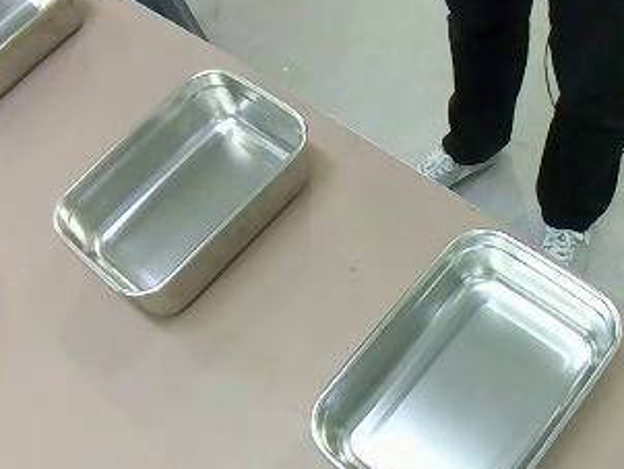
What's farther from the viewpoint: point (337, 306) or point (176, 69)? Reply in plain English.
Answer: The farther one is point (176, 69).
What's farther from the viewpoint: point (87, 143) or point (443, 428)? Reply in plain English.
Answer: The farther one is point (87, 143).
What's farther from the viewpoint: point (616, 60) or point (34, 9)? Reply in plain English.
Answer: The farther one is point (616, 60).
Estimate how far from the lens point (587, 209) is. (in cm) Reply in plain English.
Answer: Approximately 138.5 cm.
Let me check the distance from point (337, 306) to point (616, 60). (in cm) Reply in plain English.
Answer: The distance is about 73.7 cm.
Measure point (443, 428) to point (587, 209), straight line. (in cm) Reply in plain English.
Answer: The distance is about 103.6 cm.
